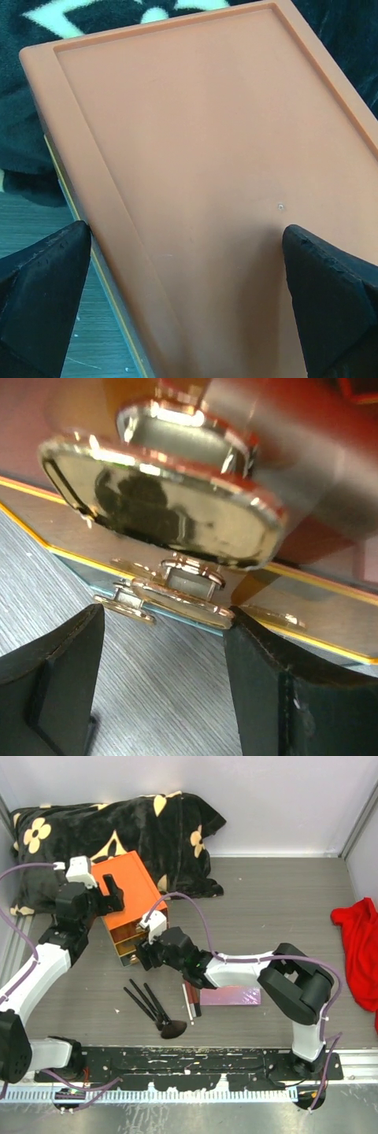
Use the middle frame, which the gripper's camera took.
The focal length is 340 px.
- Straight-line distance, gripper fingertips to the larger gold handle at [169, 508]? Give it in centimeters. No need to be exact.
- approx. 10 centimetres
